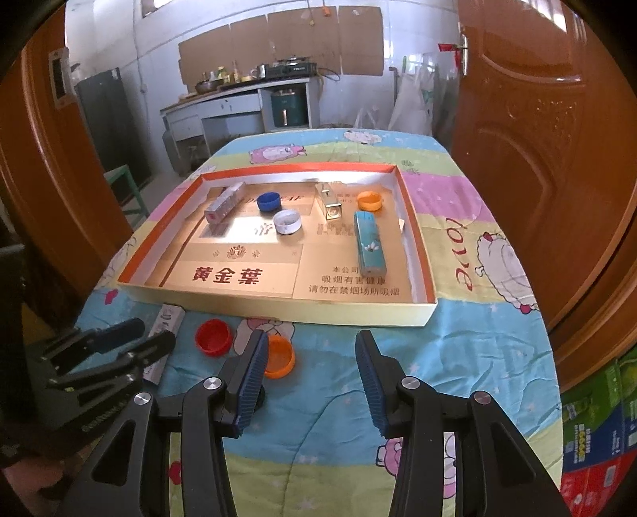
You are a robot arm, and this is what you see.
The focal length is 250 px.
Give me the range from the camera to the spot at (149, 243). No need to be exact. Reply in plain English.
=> The image puts the spot at (149, 243) at a depth of 25 centimeters.
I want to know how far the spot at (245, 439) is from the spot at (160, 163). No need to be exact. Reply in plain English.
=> The direct distance between the spot at (245, 439) and the spot at (160, 163) works out to 299 centimeters.
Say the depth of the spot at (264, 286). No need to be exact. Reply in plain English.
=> The z-distance from the camera to the spot at (264, 286) is 22 centimeters.
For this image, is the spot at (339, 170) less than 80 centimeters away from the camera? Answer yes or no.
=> yes
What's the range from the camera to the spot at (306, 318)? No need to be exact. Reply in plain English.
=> In camera coordinates, the spot at (306, 318) has a depth of 18 centimeters.
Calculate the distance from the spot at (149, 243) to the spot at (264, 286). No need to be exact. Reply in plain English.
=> Measured point to point, the spot at (149, 243) and the spot at (264, 286) are 16 centimeters apart.
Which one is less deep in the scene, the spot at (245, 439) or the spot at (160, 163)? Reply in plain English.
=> Of the spot at (245, 439) and the spot at (160, 163), nearest the camera position is the spot at (245, 439).
